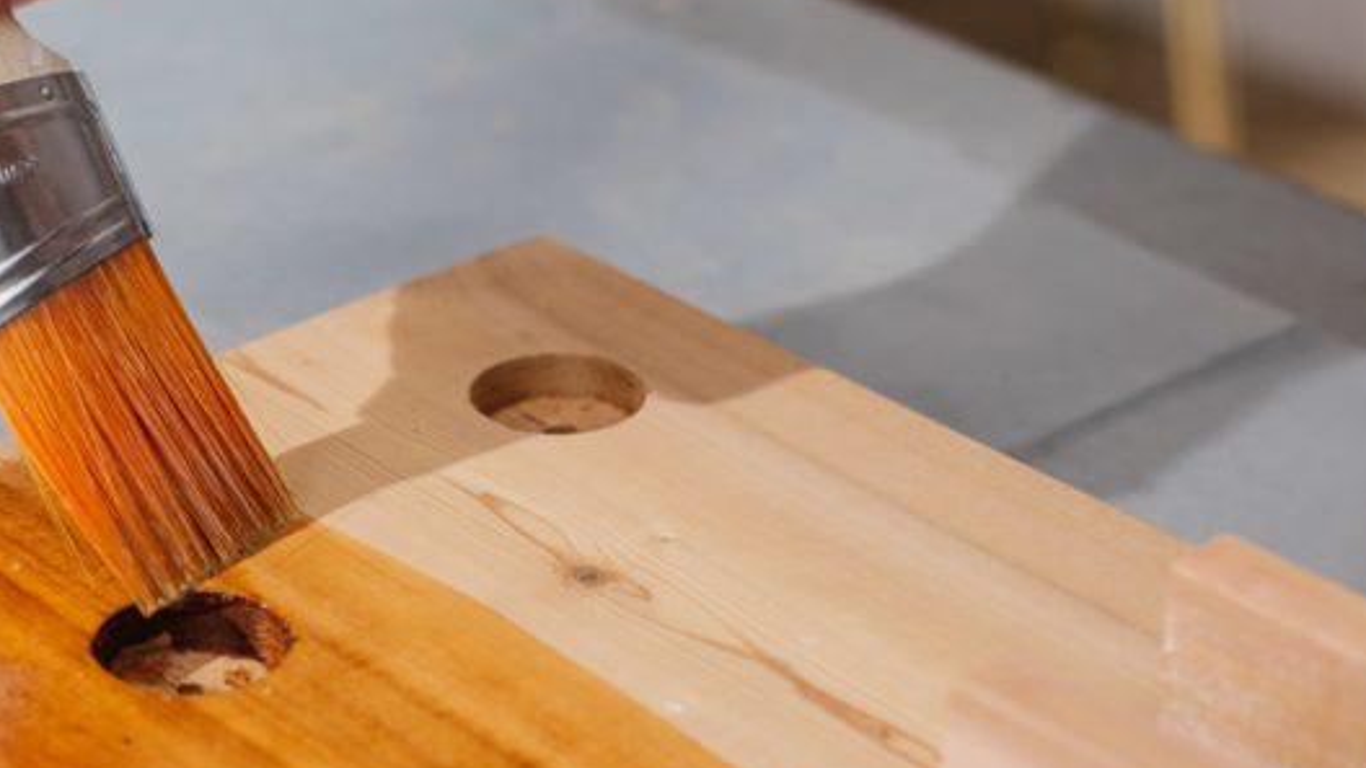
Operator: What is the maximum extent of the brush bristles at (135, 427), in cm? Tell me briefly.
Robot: Estimated 7.3 cm.
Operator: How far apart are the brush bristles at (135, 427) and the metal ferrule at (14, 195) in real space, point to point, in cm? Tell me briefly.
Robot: 6.1 cm
